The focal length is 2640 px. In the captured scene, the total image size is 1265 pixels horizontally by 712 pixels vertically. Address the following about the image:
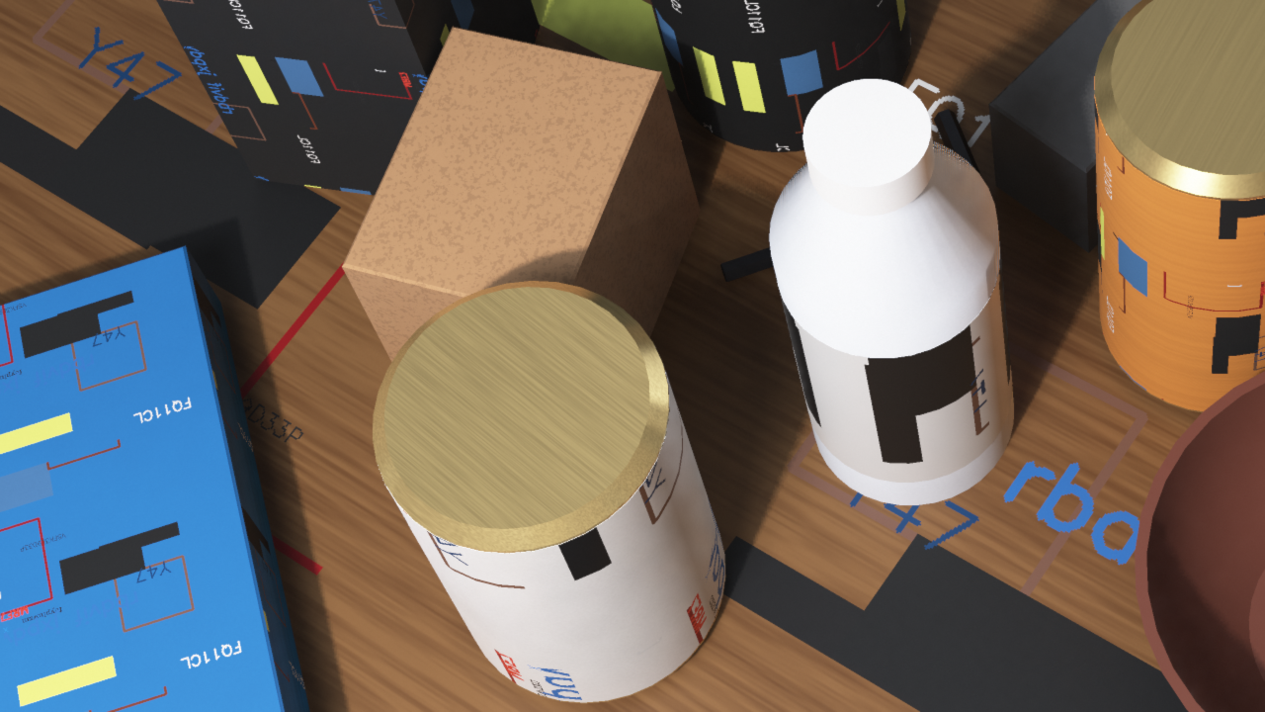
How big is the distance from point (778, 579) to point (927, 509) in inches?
1.80

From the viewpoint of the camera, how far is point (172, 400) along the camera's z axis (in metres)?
0.746

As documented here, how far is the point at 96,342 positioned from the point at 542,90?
0.493 ft

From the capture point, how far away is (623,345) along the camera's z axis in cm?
64.4

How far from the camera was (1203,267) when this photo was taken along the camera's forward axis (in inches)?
25.86

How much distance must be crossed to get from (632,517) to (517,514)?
29 mm

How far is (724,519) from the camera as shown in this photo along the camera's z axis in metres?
0.739

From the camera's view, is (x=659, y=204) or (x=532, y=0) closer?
(x=659, y=204)

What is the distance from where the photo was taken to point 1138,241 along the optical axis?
66.4 centimetres

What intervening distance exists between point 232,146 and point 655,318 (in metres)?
0.154

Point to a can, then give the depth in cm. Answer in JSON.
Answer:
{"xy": [552, 489], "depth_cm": 62.9}

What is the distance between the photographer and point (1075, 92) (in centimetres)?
73.3

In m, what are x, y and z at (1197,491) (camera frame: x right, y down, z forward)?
(0.147, 0.035, 0.689)

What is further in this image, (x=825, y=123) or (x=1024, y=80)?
(x=1024, y=80)

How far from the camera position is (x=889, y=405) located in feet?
2.228

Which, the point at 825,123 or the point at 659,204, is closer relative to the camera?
the point at 825,123

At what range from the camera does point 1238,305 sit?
0.671 meters

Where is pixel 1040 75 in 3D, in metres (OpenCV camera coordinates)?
(0.114, -0.078, 0.738)

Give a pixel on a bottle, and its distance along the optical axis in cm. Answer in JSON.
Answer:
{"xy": [894, 299], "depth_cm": 63.8}
